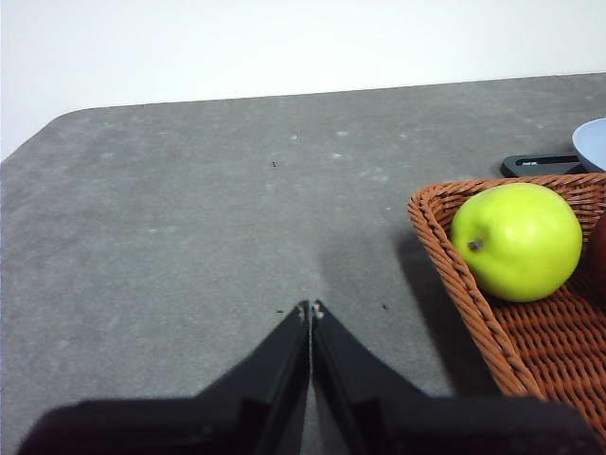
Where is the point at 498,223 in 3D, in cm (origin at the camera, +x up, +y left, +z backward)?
(0.3, -10.7, -24.5)

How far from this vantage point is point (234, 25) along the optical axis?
0.671 meters

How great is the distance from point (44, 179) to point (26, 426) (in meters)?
0.339

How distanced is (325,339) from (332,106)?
23.96 inches

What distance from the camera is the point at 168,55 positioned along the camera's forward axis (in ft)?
2.247

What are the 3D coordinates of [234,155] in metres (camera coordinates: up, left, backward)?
(0.088, 0.093, -0.526)

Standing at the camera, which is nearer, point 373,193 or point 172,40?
point 373,193

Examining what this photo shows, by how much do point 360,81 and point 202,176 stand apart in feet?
1.262

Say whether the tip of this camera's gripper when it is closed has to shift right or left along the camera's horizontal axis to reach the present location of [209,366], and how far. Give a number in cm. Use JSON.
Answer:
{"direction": "left", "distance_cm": 6.2}

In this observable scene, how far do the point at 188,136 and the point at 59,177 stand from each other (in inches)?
6.55

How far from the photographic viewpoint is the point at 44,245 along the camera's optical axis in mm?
379

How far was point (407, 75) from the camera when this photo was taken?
743 mm

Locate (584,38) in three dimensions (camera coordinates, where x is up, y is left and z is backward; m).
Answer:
(0.328, -0.474, -0.743)

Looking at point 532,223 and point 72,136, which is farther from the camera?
point 72,136

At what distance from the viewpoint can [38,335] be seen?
289mm

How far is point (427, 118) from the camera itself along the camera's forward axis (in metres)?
0.608

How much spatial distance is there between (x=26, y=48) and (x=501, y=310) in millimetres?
750

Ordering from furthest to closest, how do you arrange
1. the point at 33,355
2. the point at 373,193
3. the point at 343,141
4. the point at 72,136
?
the point at 72,136, the point at 343,141, the point at 373,193, the point at 33,355

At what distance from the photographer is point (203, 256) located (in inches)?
14.00

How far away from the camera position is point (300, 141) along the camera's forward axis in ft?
1.824

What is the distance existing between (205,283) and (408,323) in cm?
15.1

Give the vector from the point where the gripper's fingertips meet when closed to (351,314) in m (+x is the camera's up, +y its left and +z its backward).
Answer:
(-0.029, -0.027, -0.170)

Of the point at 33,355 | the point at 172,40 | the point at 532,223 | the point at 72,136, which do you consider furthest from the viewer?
the point at 172,40

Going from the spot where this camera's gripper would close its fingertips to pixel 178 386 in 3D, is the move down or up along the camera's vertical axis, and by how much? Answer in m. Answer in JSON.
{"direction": "down", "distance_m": 0.062}

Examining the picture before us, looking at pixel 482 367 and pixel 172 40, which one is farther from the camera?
pixel 172 40

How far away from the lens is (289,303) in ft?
0.999

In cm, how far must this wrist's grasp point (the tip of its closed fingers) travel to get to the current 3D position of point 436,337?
17.4
